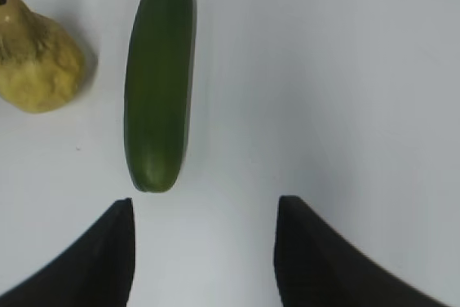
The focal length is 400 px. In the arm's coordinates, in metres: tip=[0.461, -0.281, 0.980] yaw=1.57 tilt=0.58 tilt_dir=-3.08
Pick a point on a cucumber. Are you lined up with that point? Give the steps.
Cucumber: pixel (158, 79)
Going straight down, the gripper lands at: (211, 211)
Gap right in the image: about -0.037 m
Gap up in the image: about 0.096 m
Image right, in the arm's axes = (cos(yaw), sin(yaw)) = (cos(1.57), sin(1.57)) = (0.001, 1.000)
Image up, in the arm's axes = (-sin(yaw), cos(yaw)) = (-1.000, 0.001)
Move = gap right * image right + gap up * image up = -0.037 * (0.001, 1.000) + 0.096 * (-1.000, 0.001) = (-0.096, -0.037) m
Goal = tip + move = (0.461, -0.281) + (-0.096, -0.037) = (0.365, -0.318) m
Distance to move = sqrt((-0.096)^2 + (-0.037)^2) = 0.103 m
Lined up (within 0.02 m)? 0.103 >= 0.02, so no
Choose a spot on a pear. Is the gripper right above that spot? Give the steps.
Pear: pixel (33, 59)
Going straight down, the gripper lands at: (211, 211)
Gap right in the image: about -0.119 m
Gap up in the image: about 0.106 m
Image right, in the arm's axes = (cos(yaw), sin(yaw)) = (cos(1.57), sin(1.57)) = (0.001, 1.000)
Image up, in the arm's axes = (-sin(yaw), cos(yaw)) = (-1.000, 0.001)
Move = gap right * image right + gap up * image up = -0.119 * (0.001, 1.000) + 0.106 * (-1.000, 0.001) = (-0.106, -0.119) m
Goal = tip + move = (0.461, -0.281) + (-0.106, -0.119) = (0.355, -0.400) m
Distance to move = sqrt((-0.106)^2 + (-0.119)^2) = 0.159 m
Lined up (within 0.02 m)? 0.159 >= 0.02, so no
